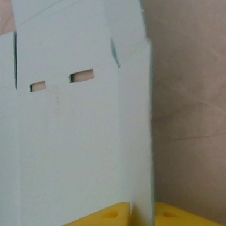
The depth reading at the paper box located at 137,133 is 10.2 centimeters.
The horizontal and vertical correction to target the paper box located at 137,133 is 0.2 centimeters to the left and 2.5 centimeters up.
